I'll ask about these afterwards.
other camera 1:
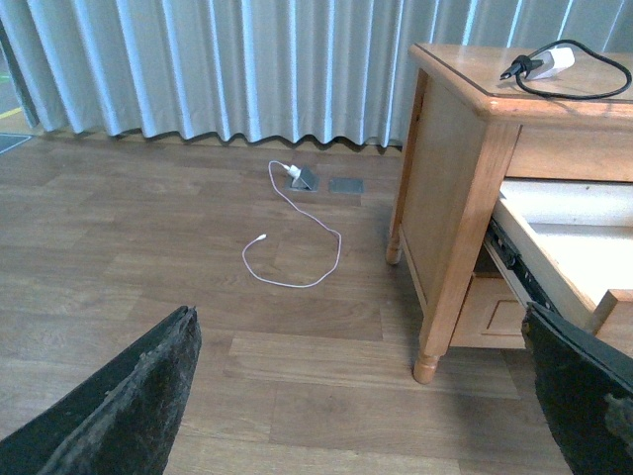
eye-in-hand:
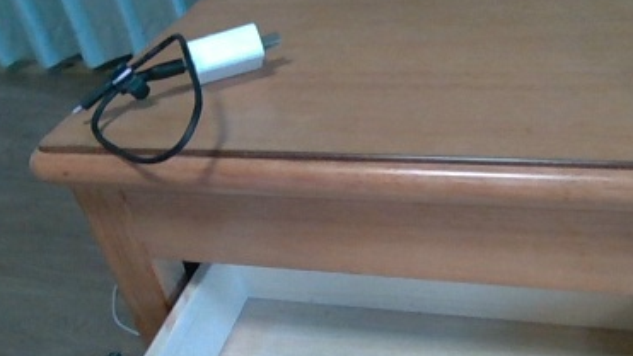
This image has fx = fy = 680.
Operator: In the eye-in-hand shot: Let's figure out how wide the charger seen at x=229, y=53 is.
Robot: 0.028 m
